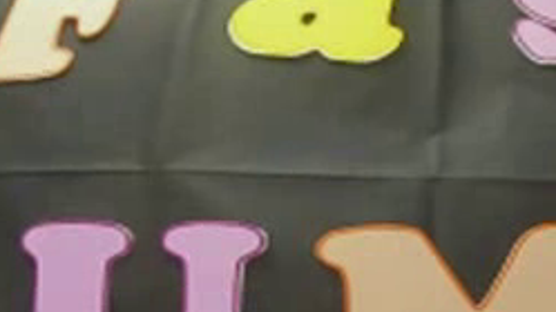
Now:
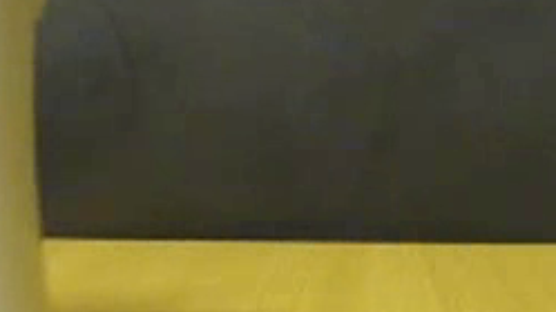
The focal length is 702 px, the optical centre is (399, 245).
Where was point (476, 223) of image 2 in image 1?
out of view
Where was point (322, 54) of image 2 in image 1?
out of view
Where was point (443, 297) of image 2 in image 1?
out of view
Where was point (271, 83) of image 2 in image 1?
out of view
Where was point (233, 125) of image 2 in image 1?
out of view
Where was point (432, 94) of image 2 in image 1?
out of view
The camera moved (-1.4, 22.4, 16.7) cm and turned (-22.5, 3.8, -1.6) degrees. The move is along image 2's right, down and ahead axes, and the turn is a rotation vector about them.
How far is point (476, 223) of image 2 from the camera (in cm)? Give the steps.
In image 1: out of view, so can't triangulate
Estimated depth ≈ 72.0 cm
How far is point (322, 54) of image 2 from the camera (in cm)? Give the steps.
In image 1: out of view, so can't triangulate
Estimated depth ≈ 65.4 cm
